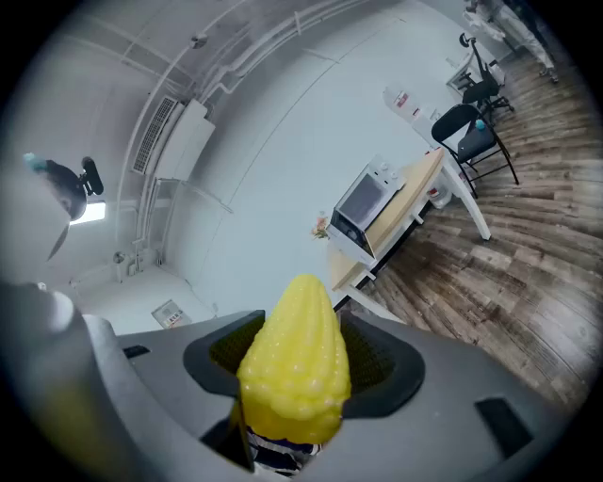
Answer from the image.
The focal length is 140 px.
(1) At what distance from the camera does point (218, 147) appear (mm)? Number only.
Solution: 1642
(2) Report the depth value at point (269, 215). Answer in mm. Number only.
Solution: 1732
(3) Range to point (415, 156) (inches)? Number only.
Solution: 53
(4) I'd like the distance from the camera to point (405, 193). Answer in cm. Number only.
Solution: 65
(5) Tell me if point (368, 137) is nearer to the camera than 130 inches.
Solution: yes
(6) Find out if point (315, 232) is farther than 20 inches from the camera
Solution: yes
